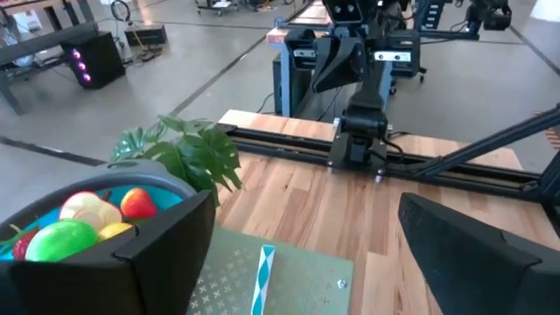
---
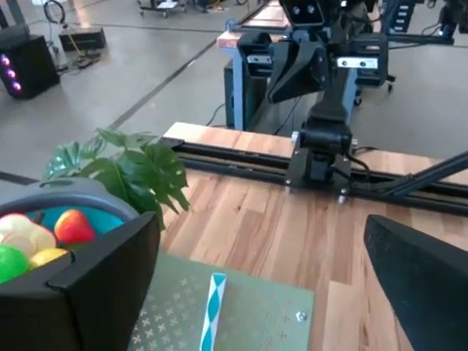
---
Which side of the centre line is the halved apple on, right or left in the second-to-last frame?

left

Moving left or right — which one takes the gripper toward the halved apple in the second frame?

left

